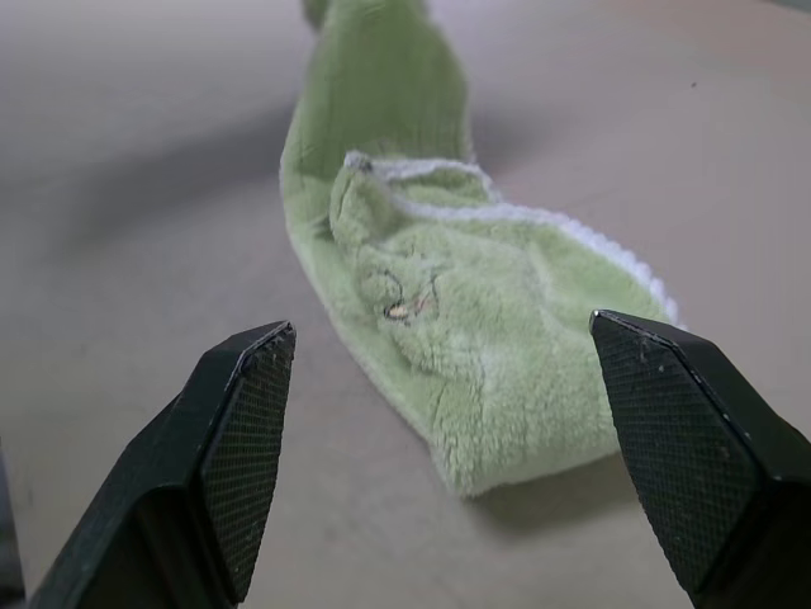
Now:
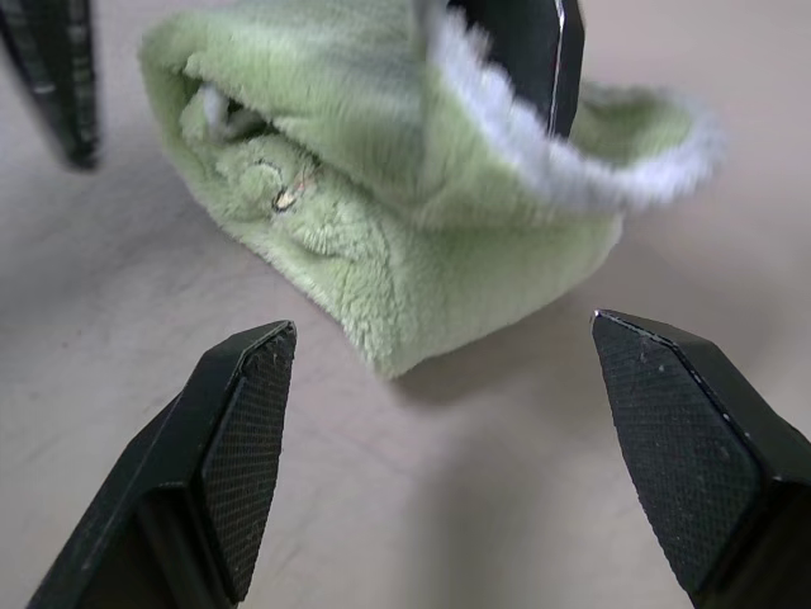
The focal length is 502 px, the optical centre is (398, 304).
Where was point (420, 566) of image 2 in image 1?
out of view
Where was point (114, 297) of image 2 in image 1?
hidden
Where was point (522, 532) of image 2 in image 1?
out of view
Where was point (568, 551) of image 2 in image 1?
out of view
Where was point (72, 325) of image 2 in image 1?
hidden
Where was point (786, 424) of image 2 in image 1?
on the gripper
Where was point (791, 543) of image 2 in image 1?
on the gripper
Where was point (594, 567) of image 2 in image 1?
out of view
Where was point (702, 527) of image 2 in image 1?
on the gripper
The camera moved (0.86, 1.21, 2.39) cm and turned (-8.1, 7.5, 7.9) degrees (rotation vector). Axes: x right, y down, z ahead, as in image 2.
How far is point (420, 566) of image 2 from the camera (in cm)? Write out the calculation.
Same point in image 1: out of view, so can't triangulate
Depth by eye ≈ 12.8 cm
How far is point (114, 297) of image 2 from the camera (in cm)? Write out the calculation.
Same point in image 1: hidden, so can't triangulate
Depth by eye ≈ 17.4 cm
